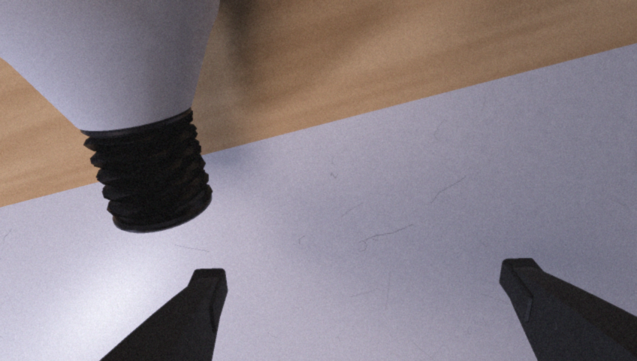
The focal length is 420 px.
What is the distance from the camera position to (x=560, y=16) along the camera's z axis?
0.09 meters

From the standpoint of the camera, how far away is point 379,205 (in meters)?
0.12

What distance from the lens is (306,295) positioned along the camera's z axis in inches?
5.77

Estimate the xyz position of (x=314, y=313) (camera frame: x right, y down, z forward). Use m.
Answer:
(-0.001, 0.047, 0.149)

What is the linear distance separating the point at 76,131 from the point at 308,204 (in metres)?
0.08

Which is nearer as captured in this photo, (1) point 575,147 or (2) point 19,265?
(1) point 575,147

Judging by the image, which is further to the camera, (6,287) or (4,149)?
(6,287)

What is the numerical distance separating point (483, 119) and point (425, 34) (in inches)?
1.01

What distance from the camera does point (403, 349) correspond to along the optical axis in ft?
0.48

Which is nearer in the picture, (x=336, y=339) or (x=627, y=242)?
(x=627, y=242)

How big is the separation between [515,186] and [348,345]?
0.08 meters

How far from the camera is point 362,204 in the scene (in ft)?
0.41

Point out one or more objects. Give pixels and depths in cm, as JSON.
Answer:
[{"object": "bulb", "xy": [123, 94], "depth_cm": 8.2}]

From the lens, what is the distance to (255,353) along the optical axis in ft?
0.55

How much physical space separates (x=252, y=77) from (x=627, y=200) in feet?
0.34

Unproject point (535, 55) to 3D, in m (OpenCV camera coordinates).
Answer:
(0.050, -0.029, 0.097)

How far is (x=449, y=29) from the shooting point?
0.324 feet

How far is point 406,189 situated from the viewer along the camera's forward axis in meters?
0.12
